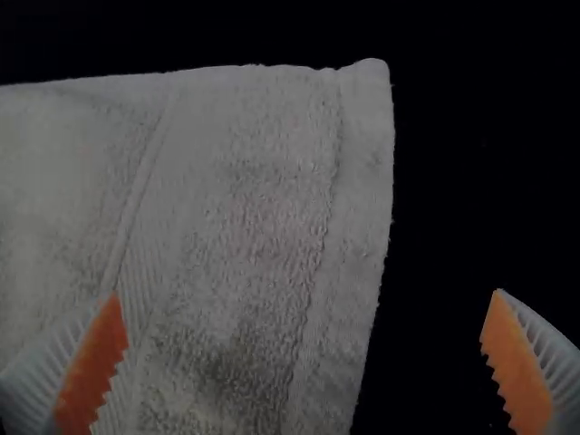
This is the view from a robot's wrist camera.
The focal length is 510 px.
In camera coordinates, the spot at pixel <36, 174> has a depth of 180 mm.
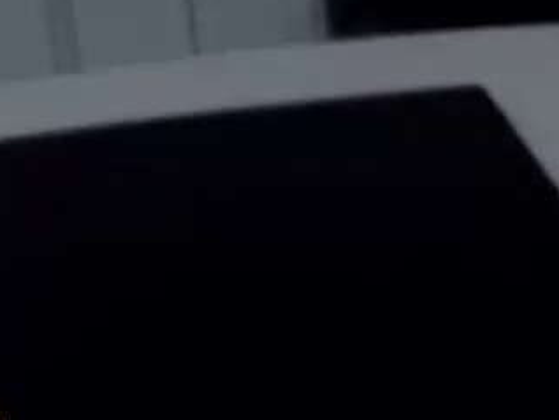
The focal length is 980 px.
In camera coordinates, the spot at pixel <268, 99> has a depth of 949 mm.
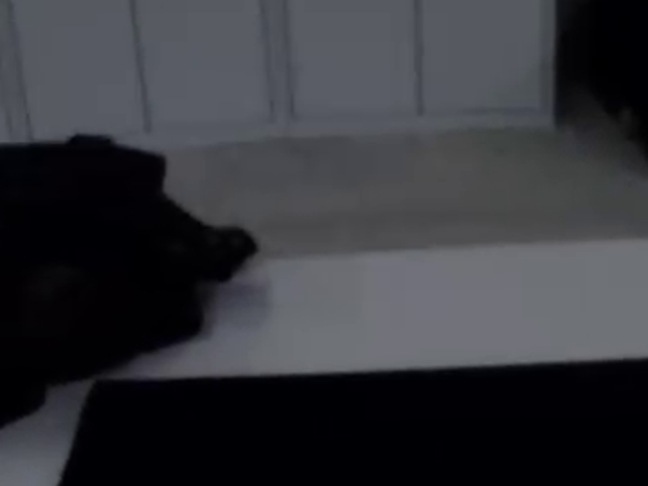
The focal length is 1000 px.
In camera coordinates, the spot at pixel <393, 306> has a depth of 994 mm.
